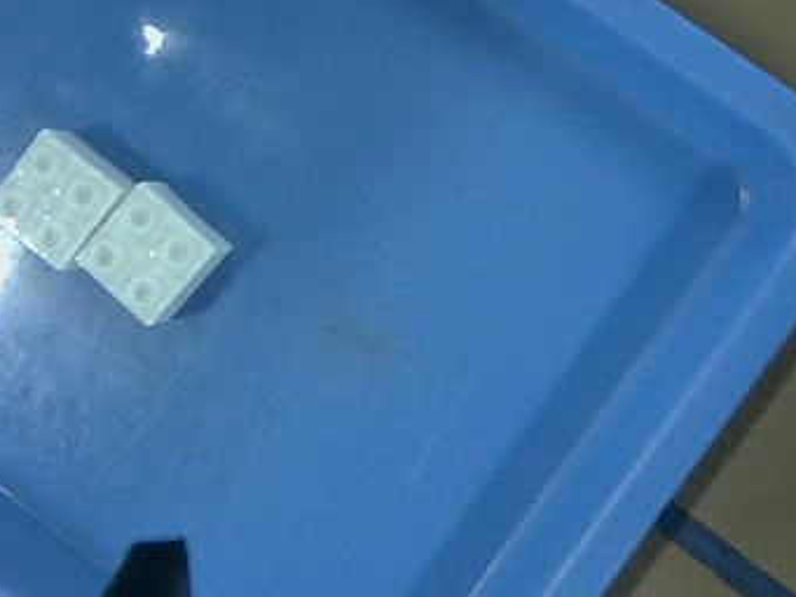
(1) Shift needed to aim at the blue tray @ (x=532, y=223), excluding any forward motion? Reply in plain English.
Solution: To face the blue tray head-on, the hand should translate 1.8 cm to the right and 1.9 cm up.
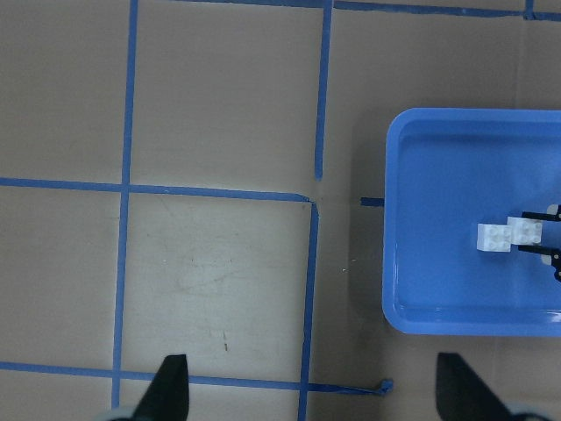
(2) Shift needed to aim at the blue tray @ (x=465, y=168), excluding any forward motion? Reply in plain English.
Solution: To face the blue tray head-on, the hand should translate 21.1 cm to the right and 7.2 cm up.
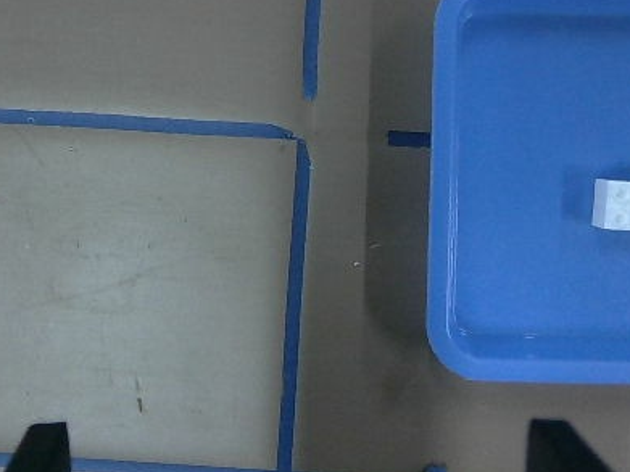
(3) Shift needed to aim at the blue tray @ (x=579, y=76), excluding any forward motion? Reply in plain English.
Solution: To face the blue tray head-on, the hand should translate 21.1 cm to the right and 7.5 cm up.
